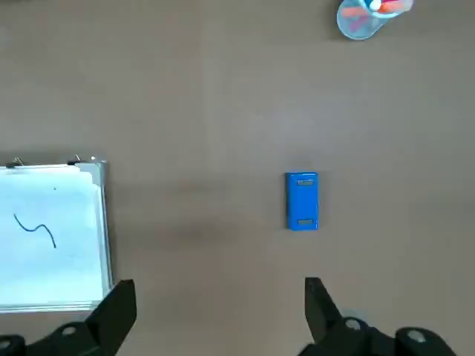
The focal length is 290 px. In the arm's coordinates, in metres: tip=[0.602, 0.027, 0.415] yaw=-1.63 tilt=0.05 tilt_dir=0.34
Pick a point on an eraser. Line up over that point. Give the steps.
Eraser: pixel (301, 201)
Going straight down, the gripper lands at: (238, 192)
Gap right in the picture ~ 0.116 m
Gap up in the picture ~ -0.014 m
Picture right, in the arm's axes = (cos(yaw), sin(yaw)) = (cos(-1.63), sin(-1.63)) = (-0.059, -0.998)
Picture up, in the arm's axes = (-sin(yaw), cos(yaw)) = (0.998, -0.059)
Move = gap right * picture right + gap up * picture up = 0.116 * (-0.059, -0.998) + (-0.014) * (0.998, -0.059) = (-0.021, -0.115) m
New position = tip + move = (0.602, 0.027) + (-0.021, -0.115) = (0.581, -0.088) m
Length of the move = sqrt((-0.021)**2 + (-0.115)**2) = 0.117 m
Lined up to begin with (within 0.02 m)? 0.117 >= 0.02, so no
